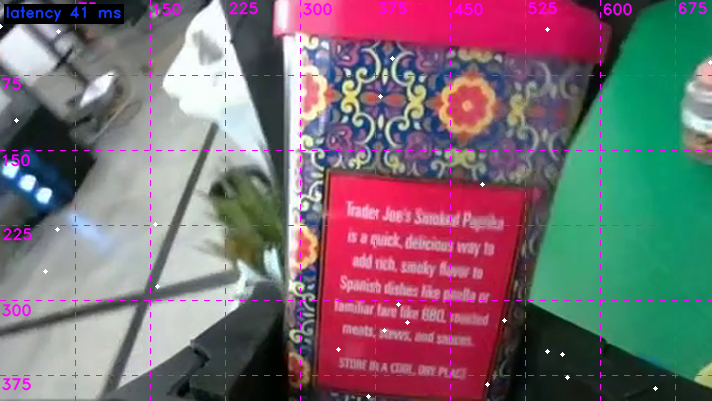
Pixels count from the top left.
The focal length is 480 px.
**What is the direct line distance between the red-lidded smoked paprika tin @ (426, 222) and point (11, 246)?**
350 centimetres

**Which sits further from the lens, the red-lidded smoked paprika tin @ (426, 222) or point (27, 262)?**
point (27, 262)

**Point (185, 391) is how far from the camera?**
6 centimetres

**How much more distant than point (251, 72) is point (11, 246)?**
272 centimetres

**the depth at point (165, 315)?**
171 centimetres

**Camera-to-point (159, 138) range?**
285 centimetres

